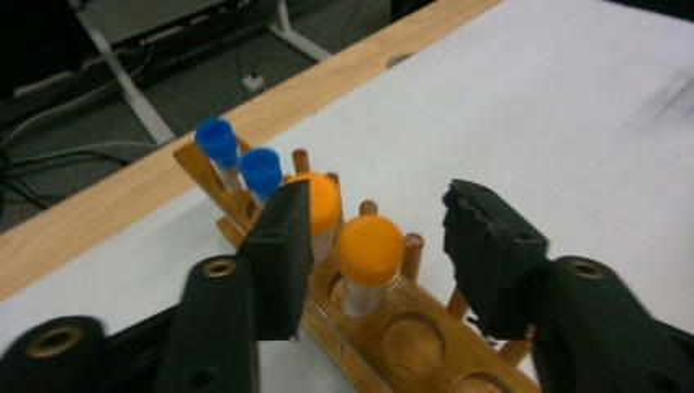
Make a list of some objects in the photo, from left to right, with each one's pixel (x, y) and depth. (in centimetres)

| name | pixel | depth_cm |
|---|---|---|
| blue capped tube | [216, 136] | 15.4 |
| blue capped tube | [261, 171] | 13.9 |
| orange capped tube | [324, 197] | 12.3 |
| orange capped tube | [369, 249] | 10.8 |
| wooden test tube rack | [413, 341] | 13.0 |

